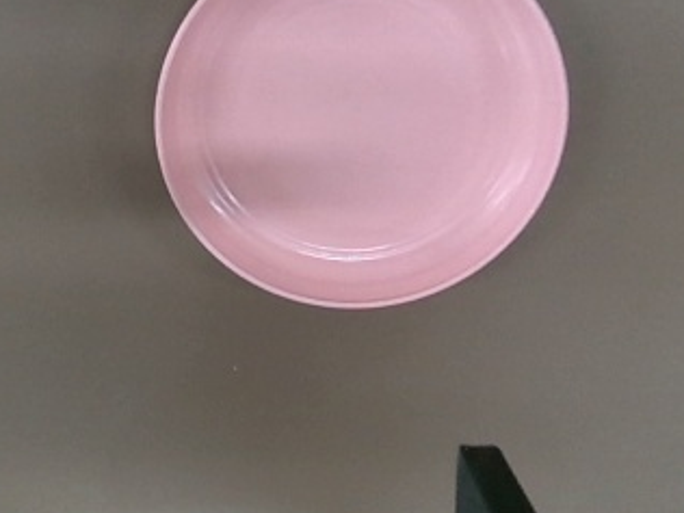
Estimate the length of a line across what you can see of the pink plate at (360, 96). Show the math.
True size ≈ 19.7 cm
Edge pixels: (156, 113), (566, 113)
Size in the image = 566 − 156 = 410 px
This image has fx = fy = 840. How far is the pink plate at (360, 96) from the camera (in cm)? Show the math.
Distance from the camera = focal length × true size / size in the image = 840 × 19.7 / 410 = 40.4 cm
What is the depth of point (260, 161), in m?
0.433
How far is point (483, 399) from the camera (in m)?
0.491
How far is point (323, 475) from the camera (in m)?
0.509
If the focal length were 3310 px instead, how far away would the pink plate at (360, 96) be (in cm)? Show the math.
Distance from the camera = focal length × true size / size in the image = 3310 × 19.7 / 410 = 159.0 cm
